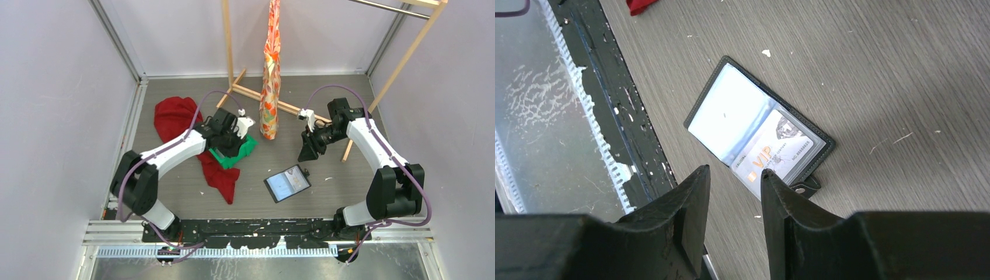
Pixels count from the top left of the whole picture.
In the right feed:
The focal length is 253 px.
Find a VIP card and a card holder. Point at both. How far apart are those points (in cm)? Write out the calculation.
VIP card: at (775, 153), depth: about 26.3 cm
Card holder: at (758, 131), depth: about 27.0 cm
Difference across the image: about 2.8 cm
Depth difference = 27.0 - 26.3 = 0.7 cm
Distance = sqrt(difference across the image^2 + depth difference^2) = sqrt(2.8^2 + 0.7^2) = 2.9 cm
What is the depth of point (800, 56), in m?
0.251
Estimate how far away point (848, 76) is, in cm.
23.3
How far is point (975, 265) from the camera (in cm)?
3.1
